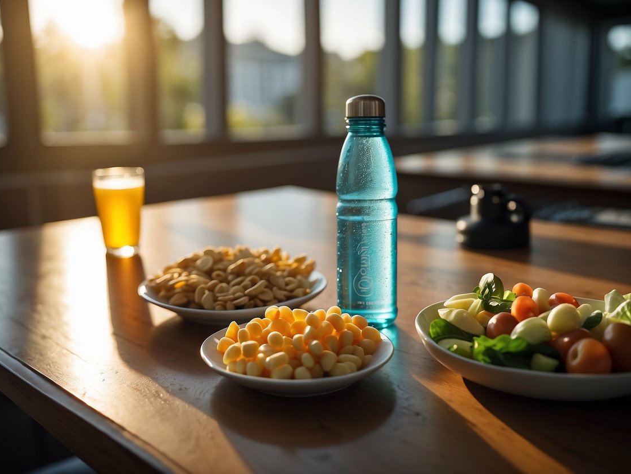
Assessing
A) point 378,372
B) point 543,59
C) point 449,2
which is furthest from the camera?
point 543,59

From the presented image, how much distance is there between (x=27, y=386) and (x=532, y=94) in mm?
11678

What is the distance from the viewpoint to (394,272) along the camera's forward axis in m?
0.80

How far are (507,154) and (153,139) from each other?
265 cm

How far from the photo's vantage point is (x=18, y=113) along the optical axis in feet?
13.2

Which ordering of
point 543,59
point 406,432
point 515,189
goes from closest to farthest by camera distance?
point 406,432 < point 515,189 < point 543,59

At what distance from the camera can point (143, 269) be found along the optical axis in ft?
3.94

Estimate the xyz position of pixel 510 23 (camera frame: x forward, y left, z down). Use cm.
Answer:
(983, -301, -328)

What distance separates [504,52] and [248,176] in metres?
7.47

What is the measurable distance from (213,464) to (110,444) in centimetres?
11

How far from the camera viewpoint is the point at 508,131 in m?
10.3

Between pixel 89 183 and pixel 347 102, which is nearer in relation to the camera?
pixel 347 102

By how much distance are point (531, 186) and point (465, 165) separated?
0.59 metres

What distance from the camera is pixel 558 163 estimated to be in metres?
3.19

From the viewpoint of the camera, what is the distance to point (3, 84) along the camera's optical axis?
3949 mm

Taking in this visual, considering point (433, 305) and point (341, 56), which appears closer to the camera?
point (433, 305)

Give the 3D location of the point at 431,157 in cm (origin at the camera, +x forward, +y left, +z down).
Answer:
(361, -65, -45)

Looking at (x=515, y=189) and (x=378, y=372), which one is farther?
(x=515, y=189)

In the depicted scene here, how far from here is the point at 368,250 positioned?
0.78 meters

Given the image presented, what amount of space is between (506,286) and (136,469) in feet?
2.24

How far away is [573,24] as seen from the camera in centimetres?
1274

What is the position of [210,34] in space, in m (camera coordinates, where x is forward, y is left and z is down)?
(5.35, 0.88, -1.70)

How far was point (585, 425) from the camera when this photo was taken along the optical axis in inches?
23.0
